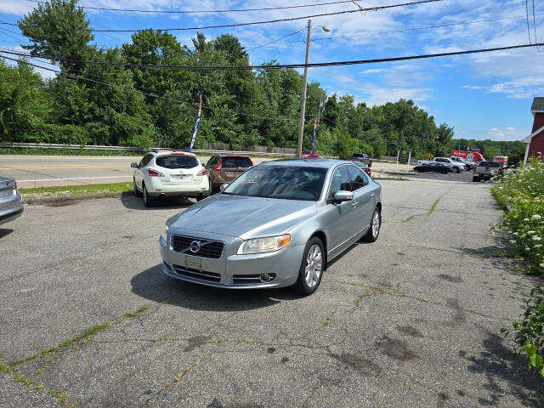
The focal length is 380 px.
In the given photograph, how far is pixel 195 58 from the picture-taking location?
49.9m

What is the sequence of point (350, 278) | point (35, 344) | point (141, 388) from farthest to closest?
point (350, 278) > point (35, 344) > point (141, 388)

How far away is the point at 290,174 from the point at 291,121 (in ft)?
185

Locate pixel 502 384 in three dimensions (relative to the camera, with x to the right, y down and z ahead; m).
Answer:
(1.80, 1.41, 2.95)

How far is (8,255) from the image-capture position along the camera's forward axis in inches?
228

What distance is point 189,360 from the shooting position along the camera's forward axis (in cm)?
313

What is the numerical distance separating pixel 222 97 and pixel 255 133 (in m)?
7.02

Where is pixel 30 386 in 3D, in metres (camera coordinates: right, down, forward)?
(-1.75, 1.32, 2.75)

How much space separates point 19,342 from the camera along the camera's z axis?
3344 millimetres

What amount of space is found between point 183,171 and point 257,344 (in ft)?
25.7

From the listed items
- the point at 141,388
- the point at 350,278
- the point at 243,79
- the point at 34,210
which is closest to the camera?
the point at 141,388

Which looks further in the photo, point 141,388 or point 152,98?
point 152,98

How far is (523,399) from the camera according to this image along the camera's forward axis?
2770 millimetres

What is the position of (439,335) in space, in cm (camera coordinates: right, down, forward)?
(163, 128, 370)

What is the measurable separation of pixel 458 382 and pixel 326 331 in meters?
1.19

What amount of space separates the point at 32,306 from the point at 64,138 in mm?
32023

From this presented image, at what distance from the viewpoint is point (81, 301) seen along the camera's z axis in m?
4.23

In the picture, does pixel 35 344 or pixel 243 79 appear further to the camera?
pixel 243 79

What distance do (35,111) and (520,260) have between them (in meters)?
32.8

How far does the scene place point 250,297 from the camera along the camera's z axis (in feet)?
14.7

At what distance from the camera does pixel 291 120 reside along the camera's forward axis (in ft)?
199

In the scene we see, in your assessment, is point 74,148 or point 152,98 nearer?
point 74,148

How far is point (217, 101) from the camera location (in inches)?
1960
